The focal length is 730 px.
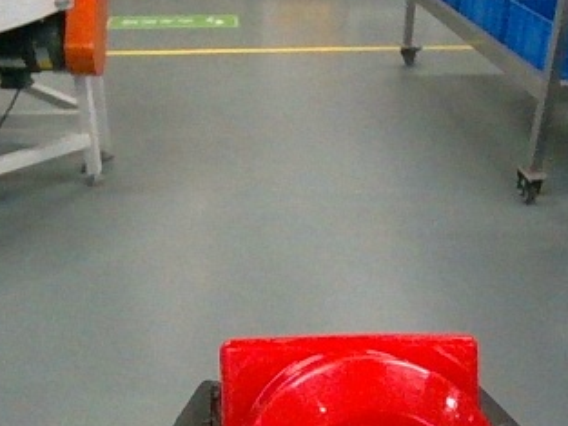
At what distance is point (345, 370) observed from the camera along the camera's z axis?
75mm

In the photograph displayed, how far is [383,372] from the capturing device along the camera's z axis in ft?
0.243

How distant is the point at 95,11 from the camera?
210.0cm

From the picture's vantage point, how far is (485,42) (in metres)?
2.654

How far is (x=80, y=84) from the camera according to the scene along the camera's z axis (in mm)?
2294

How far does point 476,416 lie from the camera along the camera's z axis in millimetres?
71
